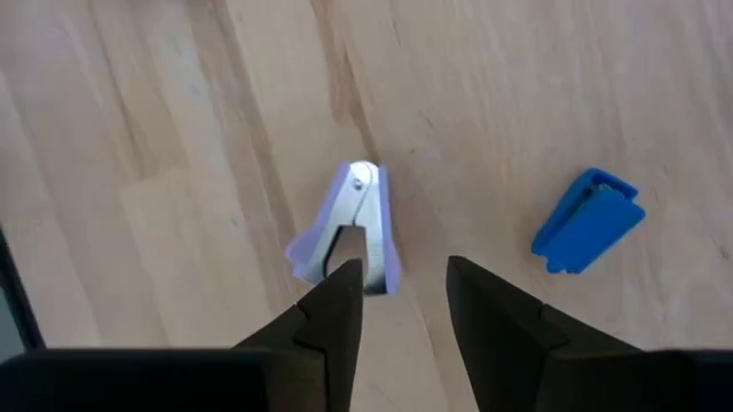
* **the lilac staple remover vs the blue stapler farther:** The lilac staple remover
* **the blue stapler len:** 0.04 meters
